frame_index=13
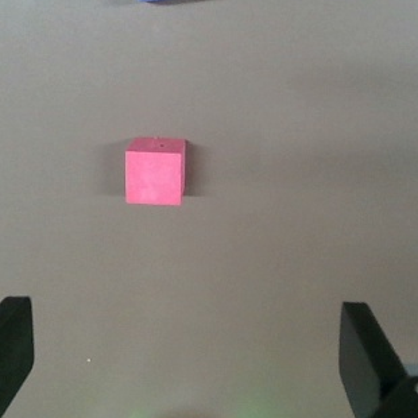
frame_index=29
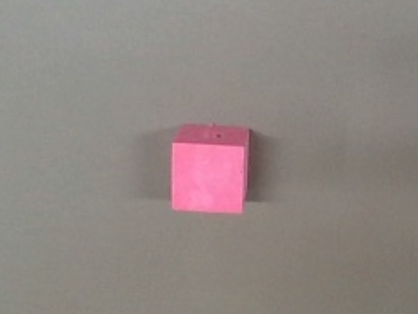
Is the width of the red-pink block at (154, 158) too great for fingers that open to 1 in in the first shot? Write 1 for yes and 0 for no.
1
